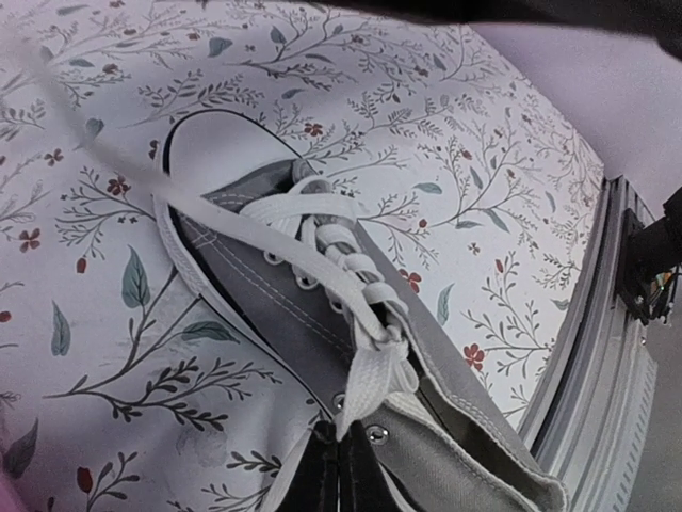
Farther one, point column 361, row 221 or point column 440, row 472? Answer in a sentence.

As for point column 361, row 221 and point column 440, row 472, the farther away is point column 361, row 221.

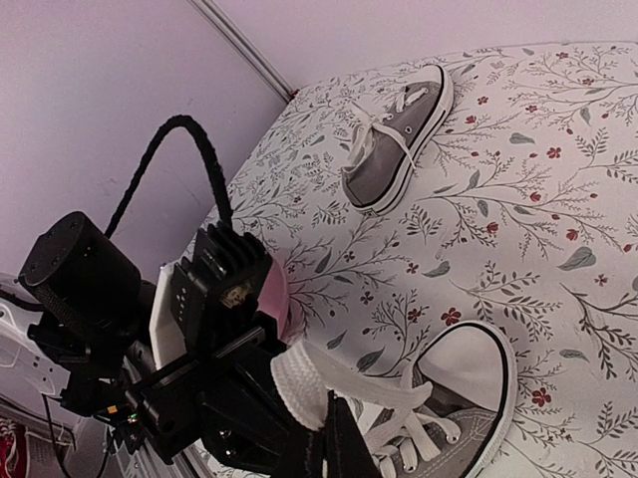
Farther one, point column 64, row 138 or point column 605, row 131? Answer in a sentence.

As for point column 64, row 138 and point column 605, row 131, the farther away is point column 64, row 138.

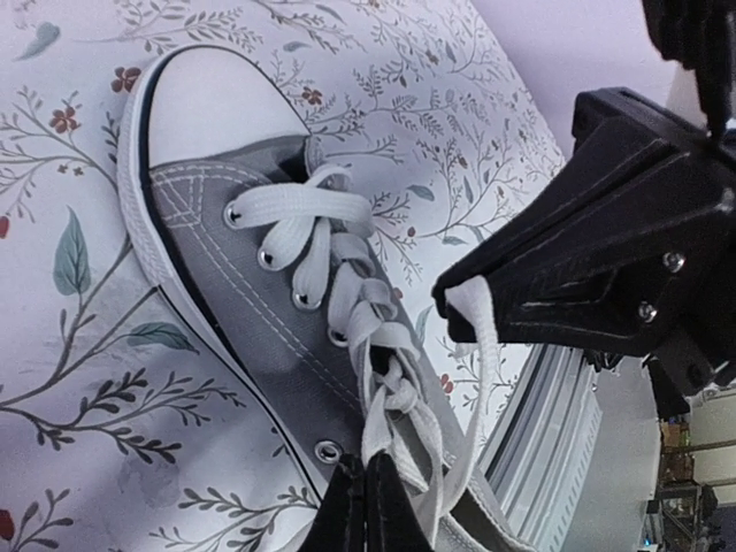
Farther one, point column 493, row 101 or point column 178, row 466? Answer in a sentence.

As for point column 493, row 101 and point column 178, row 466, the farther away is point column 493, row 101.

